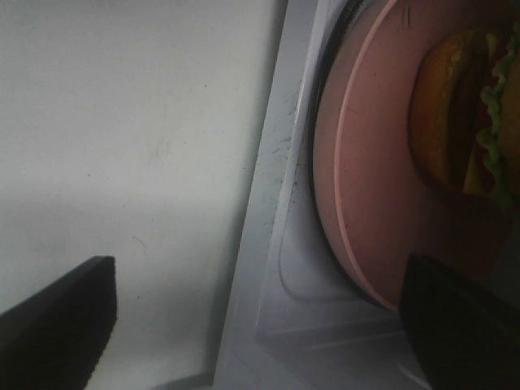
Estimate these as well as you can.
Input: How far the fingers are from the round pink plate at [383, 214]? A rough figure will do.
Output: 18cm
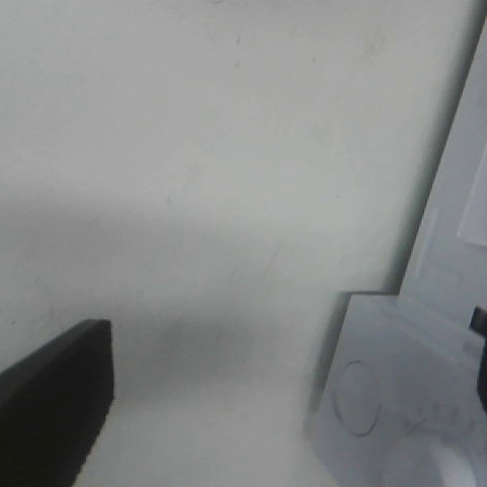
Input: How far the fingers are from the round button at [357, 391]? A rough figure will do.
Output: 16cm
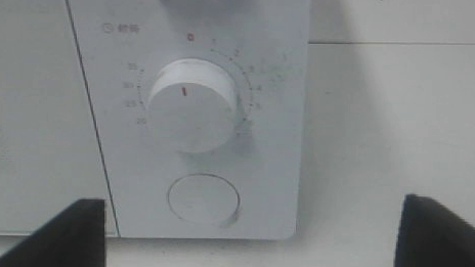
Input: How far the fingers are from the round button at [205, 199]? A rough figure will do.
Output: 14cm
